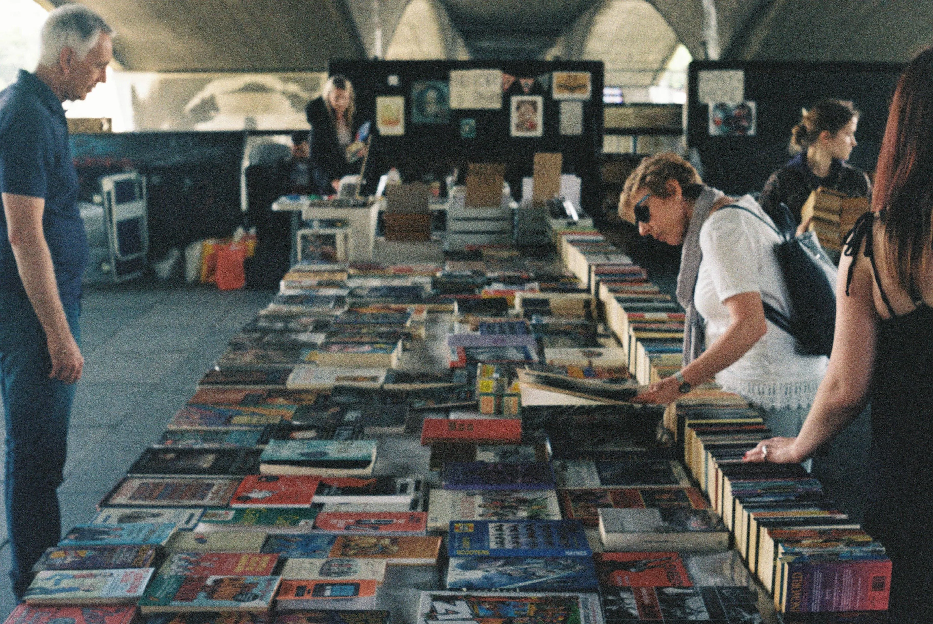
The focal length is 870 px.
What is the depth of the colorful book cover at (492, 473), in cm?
206.2
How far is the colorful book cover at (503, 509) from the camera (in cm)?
192.9
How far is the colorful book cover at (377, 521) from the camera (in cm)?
189.1
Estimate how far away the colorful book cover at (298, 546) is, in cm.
178.8
